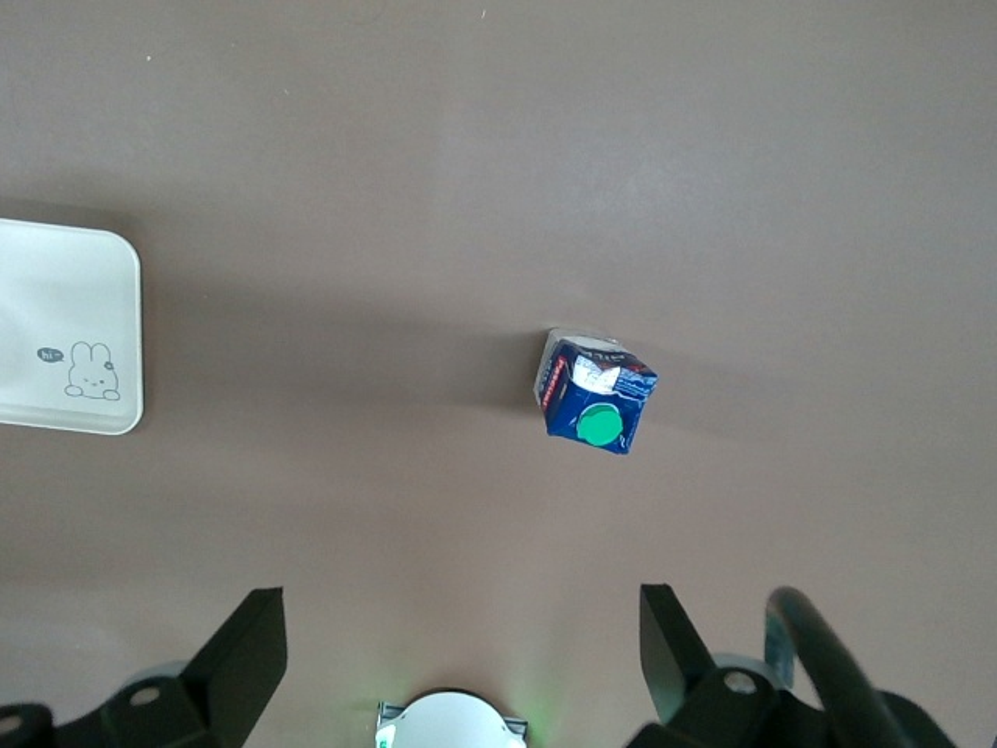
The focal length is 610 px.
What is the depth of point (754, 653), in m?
0.72
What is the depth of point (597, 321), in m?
0.63
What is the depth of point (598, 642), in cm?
72.3
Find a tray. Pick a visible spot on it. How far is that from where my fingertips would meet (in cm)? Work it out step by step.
Where the fingertips would meet: at (462, 596), depth ≈ 16.4 cm
Tray: at (69, 328), depth ≈ 63.1 cm
Ahead = object depth - fingertip depth = 63.1 - 16.4 = 46.7 cm
Right of the fingertips ≈ -44.7 cm
Down from the fingertips ≈ -11.1 cm
Straight-line distance = sqrt(ahead^2 + right^2 + down^2) = sqrt(46.7^2 + (-44.7)^2 + (-11.1)^2) = 65.6 cm
